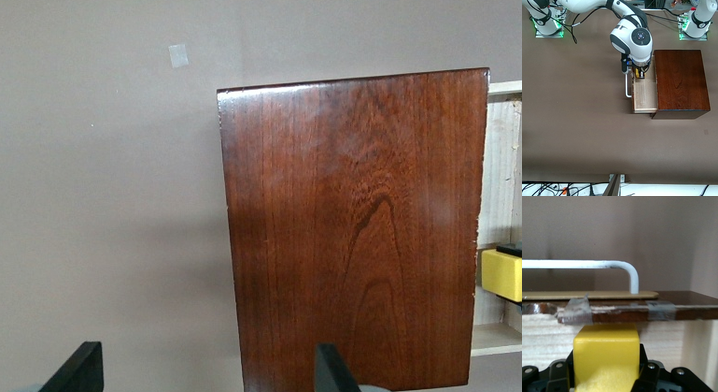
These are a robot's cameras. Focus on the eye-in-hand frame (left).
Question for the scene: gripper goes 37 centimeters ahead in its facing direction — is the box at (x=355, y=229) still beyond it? No
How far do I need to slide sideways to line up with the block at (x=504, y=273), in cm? 33.4 centimeters right
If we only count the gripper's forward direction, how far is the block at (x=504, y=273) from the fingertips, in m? 0.262 meters
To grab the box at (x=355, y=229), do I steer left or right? Right
